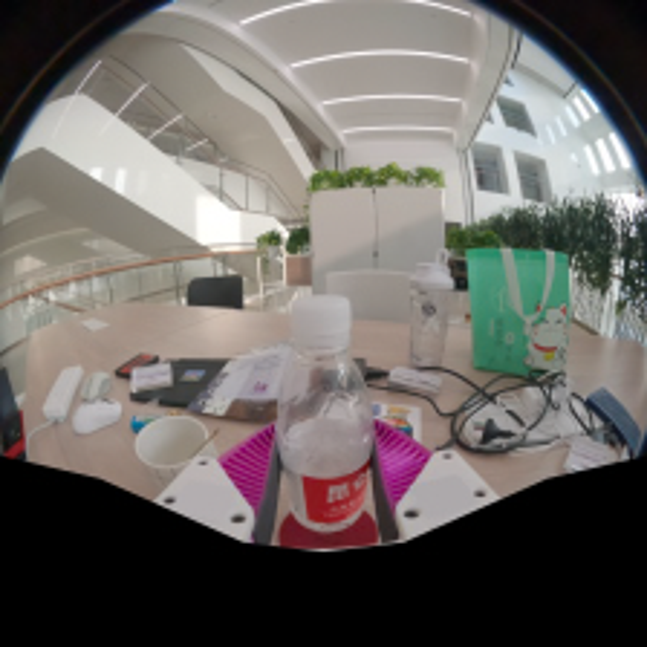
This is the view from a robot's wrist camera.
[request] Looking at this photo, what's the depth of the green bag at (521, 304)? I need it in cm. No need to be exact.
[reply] 36 cm
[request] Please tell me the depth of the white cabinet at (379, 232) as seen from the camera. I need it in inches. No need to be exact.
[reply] 99 in
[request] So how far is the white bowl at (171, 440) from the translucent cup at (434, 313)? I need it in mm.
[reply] 440 mm
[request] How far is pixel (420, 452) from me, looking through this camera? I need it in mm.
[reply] 98 mm
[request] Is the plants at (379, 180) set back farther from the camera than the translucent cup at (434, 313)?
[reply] yes
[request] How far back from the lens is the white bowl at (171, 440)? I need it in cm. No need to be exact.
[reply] 21 cm
